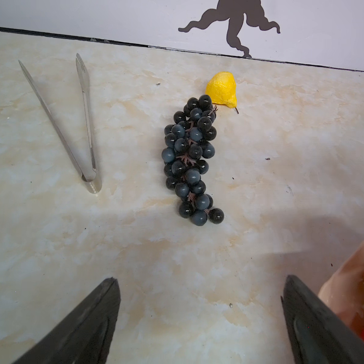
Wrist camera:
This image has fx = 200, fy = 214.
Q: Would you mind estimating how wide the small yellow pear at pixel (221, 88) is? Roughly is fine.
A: 5 cm
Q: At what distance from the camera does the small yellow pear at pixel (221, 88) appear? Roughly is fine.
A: 35 cm
